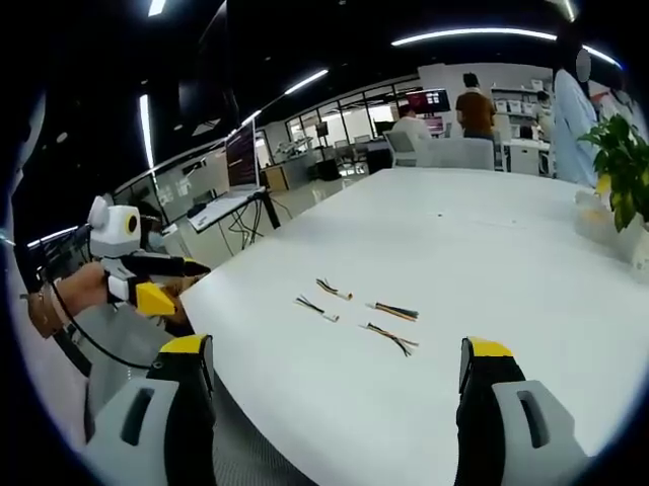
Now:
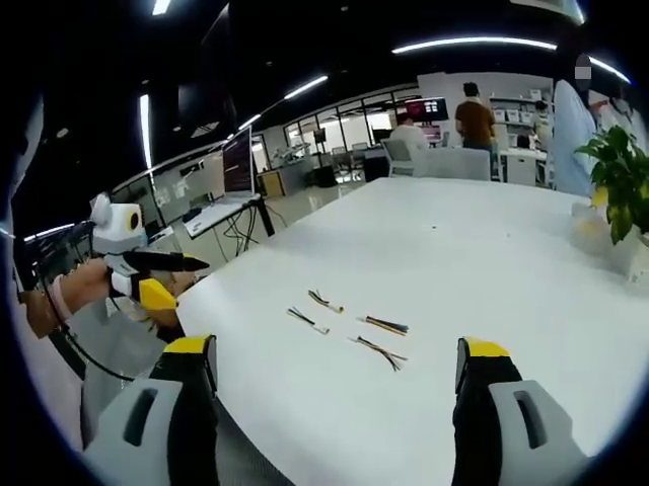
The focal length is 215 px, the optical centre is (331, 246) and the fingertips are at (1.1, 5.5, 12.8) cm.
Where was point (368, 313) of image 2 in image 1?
[378, 300]
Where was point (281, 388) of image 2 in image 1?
[289, 378]
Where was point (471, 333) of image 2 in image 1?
[475, 329]
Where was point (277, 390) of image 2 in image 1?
[285, 380]
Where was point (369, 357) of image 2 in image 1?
[379, 344]
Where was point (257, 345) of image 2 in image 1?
[264, 336]
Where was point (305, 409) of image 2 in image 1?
[315, 398]
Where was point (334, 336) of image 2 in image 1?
[343, 323]
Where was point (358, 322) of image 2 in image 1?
[368, 308]
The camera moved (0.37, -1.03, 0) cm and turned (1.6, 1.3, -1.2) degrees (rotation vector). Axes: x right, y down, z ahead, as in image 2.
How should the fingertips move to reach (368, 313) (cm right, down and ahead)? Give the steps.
Match in image 1: (378, 300)
Lens distortion: small
With the camera's turn undone = (378, 300) rotated by (-1.6, -1.3, 1.2) degrees = (372, 307)
Parallax in y = 307 - 313 = -6 px, too small to triangulate
Estimated depth ≈ 32.8 cm
Right of the camera ≈ 6.0 cm
Down from the camera ≈ 10.7 cm
From the fingertips = (right, down, depth) - fingertips = (6.0, 10.7, 32.8) - (1.1, 5.5, 12.8) = (4.9, 5.2, 20.0) cm
Between the fingers? no
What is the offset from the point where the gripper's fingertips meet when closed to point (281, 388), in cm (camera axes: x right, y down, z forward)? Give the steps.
Match in image 1: (289, 378)
Lens distortion: too large to triangulate
Estimated depth ≈ 23.4 cm
Right of the camera ≈ -6.6 cm
Down from the camera ≈ 18.9 cm
From the fingertips = (right, down, depth) - fingertips = (-6.6, 18.9, 23.4) - (1.1, 5.5, 12.8) = (-7.7, 13.4, 10.6) cm
Between the fingers? no
